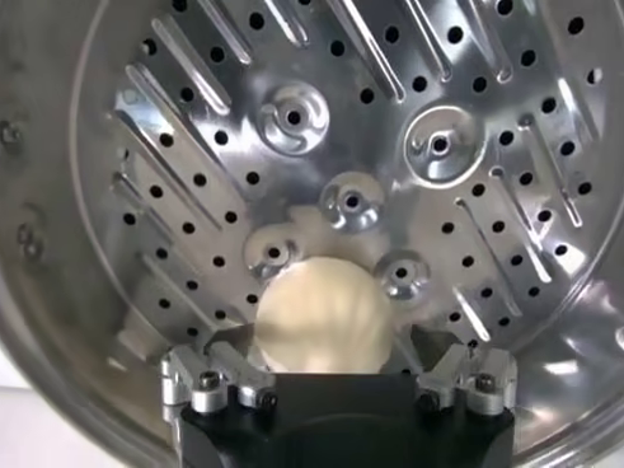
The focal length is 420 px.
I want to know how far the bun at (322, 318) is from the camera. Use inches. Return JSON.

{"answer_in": 9.1}

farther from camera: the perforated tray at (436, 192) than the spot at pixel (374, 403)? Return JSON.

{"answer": true}

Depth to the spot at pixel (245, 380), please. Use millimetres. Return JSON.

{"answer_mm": 150}

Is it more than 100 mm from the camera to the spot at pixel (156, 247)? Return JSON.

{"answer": true}

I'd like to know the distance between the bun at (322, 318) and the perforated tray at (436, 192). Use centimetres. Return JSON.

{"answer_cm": 9.1}

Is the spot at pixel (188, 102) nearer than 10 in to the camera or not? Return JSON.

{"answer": true}

